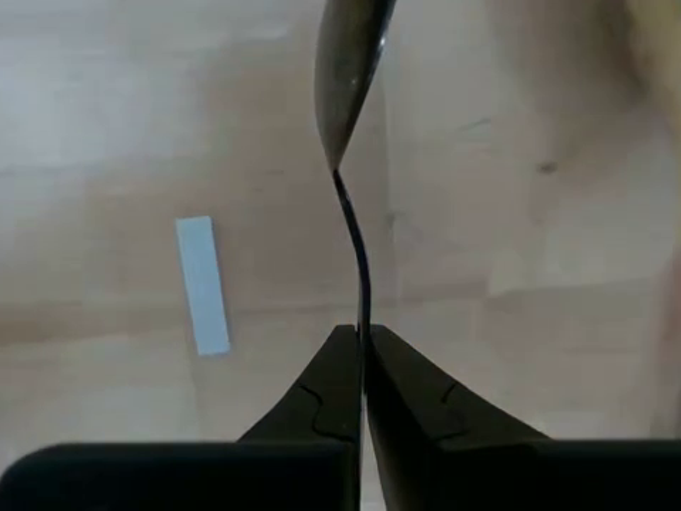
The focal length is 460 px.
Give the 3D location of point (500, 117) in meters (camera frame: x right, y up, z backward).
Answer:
(0.042, 0.036, -0.123)

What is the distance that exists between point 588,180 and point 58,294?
5.89 inches

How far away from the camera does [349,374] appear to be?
79mm

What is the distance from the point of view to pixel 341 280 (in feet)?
0.429

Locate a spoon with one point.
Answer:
[348,80]

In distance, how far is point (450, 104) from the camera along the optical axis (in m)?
0.120

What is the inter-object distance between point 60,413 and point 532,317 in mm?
146

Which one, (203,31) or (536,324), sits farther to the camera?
(536,324)

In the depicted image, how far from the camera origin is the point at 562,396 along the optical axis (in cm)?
15.7

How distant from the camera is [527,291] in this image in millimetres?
142

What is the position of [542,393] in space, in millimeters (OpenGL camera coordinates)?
(67, -46, -155)

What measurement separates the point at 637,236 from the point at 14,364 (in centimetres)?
18.5

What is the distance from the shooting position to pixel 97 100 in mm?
106

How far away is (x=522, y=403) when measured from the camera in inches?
6.12

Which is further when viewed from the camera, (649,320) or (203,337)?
(649,320)

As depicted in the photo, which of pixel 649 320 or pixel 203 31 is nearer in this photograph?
pixel 203 31

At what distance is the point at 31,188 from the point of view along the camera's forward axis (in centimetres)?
11.0

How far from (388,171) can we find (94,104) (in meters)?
0.074
